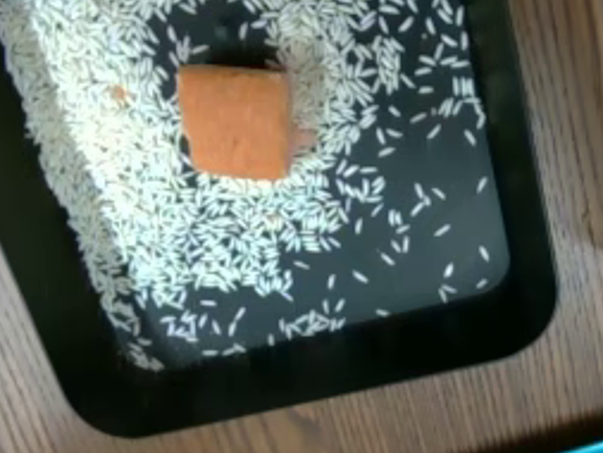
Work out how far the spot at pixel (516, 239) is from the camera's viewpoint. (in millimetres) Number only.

294

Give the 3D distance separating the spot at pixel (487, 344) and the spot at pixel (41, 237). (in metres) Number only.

0.175

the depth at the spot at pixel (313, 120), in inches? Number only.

11.6

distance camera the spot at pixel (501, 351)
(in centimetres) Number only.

27.8

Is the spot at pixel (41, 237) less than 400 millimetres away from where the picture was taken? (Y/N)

Y

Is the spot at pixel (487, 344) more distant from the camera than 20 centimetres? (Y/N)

Y

